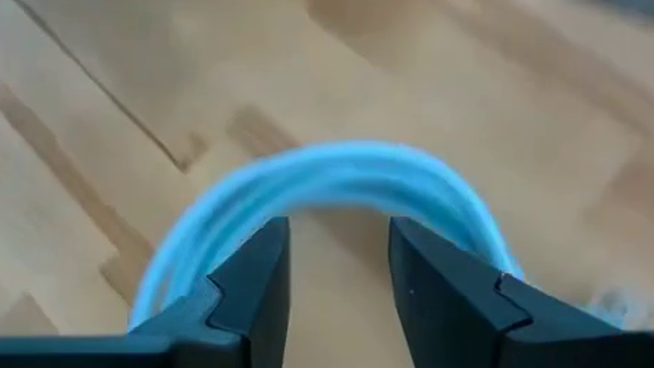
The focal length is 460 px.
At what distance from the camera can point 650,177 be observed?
0.553 ft

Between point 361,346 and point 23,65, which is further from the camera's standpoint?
point 23,65

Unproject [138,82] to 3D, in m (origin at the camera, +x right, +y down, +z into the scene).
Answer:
(-0.088, -0.047, 0.208)

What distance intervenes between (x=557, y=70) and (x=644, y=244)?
0.229 feet

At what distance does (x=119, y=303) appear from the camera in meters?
0.196

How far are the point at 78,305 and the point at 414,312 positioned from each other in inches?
6.62

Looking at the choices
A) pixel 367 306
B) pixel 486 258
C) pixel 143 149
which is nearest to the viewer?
pixel 486 258

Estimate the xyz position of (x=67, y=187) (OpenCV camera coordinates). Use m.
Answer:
(-0.120, 0.002, 0.207)

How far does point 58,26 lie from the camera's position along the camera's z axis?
0.220 meters

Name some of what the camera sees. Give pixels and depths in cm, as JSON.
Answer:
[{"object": "light-blue coil", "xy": [323, 200], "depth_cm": 18.6}]

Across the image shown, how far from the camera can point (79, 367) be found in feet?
0.107

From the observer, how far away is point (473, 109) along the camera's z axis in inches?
7.15

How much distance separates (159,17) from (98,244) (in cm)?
10.8

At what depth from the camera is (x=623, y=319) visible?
0.165 m

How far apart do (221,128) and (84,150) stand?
68 millimetres

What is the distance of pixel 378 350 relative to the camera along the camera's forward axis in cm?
17.6

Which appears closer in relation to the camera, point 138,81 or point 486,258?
point 486,258

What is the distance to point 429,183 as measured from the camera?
6.66 inches
